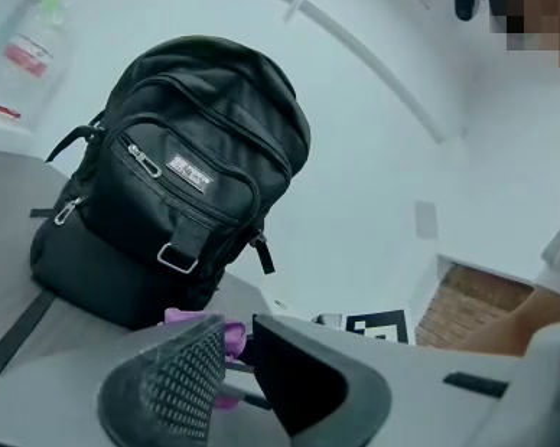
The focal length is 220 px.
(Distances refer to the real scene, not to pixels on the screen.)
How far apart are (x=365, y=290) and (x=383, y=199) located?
20.61 inches

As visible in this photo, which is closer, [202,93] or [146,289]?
[202,93]

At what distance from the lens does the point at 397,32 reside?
41.87 inches

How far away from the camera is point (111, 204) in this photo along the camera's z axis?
0.661ft

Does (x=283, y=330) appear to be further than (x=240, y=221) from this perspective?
No

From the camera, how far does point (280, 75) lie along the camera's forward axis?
30.4 centimetres

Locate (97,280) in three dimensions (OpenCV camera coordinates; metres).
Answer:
(-0.267, 0.091, 0.251)

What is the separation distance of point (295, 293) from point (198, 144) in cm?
96.3

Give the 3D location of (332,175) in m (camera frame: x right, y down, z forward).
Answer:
(0.263, -0.235, 1.067)

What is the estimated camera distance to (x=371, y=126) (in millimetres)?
1118

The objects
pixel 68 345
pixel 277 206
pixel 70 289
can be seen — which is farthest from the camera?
pixel 277 206

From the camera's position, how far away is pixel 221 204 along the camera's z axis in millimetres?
251

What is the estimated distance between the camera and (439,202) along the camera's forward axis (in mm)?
1340

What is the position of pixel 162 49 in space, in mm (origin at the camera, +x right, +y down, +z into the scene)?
(-142, -225, 203)

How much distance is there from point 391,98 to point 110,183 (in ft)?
4.826

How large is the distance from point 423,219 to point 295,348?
58.62 inches

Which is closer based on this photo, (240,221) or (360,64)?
(240,221)

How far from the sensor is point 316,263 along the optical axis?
3.618 feet

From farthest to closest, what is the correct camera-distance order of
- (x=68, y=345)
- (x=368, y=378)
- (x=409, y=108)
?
(x=409, y=108) → (x=68, y=345) → (x=368, y=378)

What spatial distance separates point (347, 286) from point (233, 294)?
2.274ft

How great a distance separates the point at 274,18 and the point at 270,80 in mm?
1012

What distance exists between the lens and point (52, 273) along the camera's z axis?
0.704 ft

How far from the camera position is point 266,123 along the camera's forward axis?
29.2 centimetres
